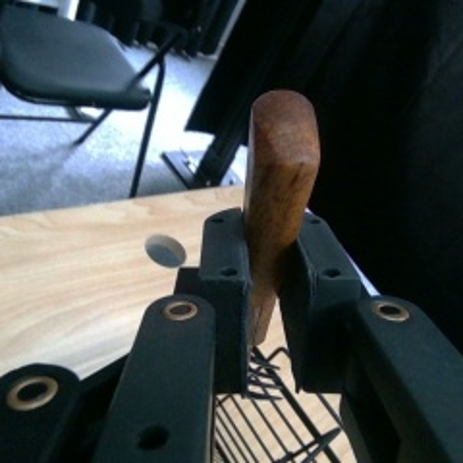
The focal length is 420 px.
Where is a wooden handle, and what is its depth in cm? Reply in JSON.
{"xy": [282, 159], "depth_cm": 7.7}
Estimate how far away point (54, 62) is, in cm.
98.2
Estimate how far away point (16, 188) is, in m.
1.242
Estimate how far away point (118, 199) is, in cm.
140.7
